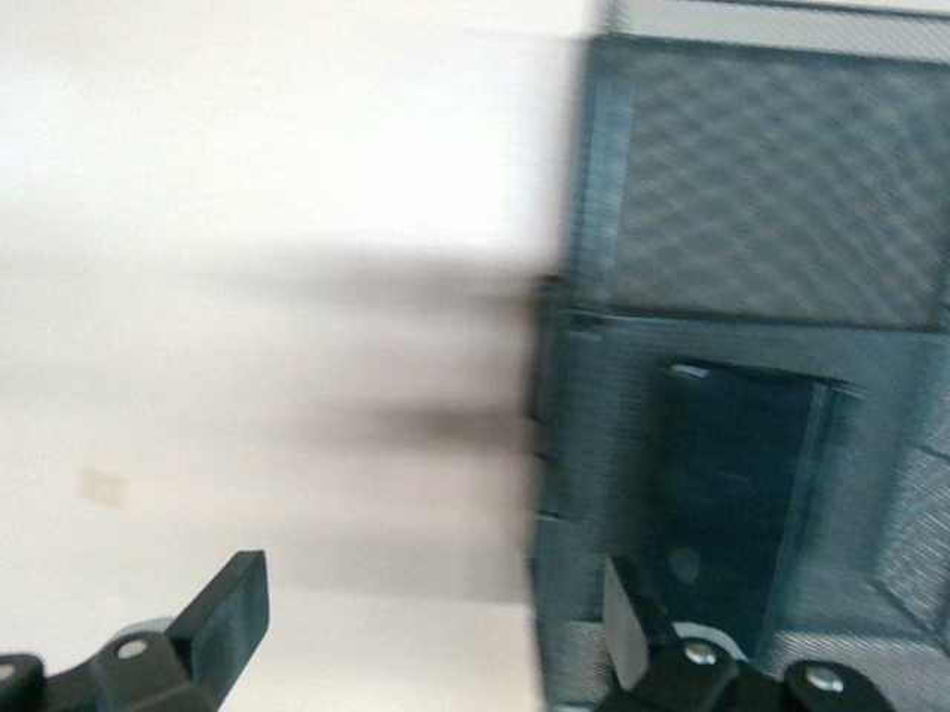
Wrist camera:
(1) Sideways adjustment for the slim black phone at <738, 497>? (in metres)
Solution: Right by 0.120 metres.
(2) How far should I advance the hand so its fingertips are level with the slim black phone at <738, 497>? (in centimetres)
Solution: Approximately 7.4 centimetres.
